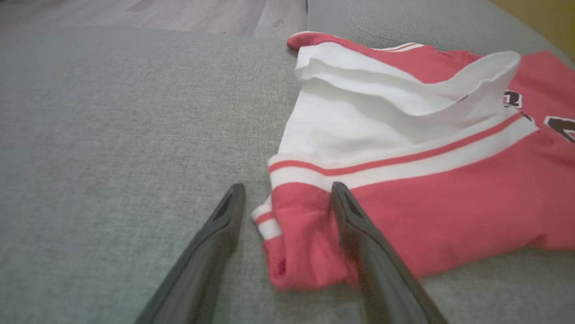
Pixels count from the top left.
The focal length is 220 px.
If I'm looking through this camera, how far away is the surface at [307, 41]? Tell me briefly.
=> It's about 19.6 centimeters away.
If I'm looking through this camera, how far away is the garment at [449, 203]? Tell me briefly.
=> Approximately 10.0 centimeters.
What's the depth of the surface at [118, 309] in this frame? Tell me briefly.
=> 7.0 centimeters from the camera.
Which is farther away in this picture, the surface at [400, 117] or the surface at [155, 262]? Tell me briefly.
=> The surface at [400, 117] is farther.
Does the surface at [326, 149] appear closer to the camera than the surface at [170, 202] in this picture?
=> no
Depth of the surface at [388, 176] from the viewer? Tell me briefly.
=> Roughly 11.1 centimeters from the viewpoint.
